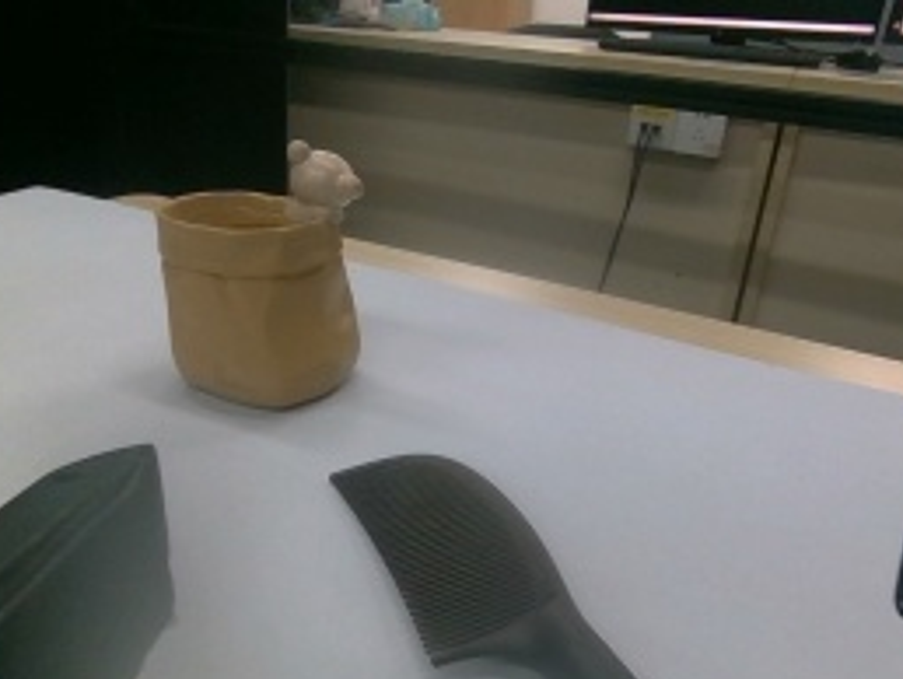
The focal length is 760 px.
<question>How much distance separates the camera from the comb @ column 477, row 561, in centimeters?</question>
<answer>23.9 centimeters</answer>
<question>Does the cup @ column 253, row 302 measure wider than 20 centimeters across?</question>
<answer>no</answer>
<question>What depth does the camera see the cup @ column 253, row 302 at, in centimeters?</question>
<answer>30.5 centimeters</answer>
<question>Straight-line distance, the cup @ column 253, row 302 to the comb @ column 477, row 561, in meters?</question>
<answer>0.144 meters</answer>
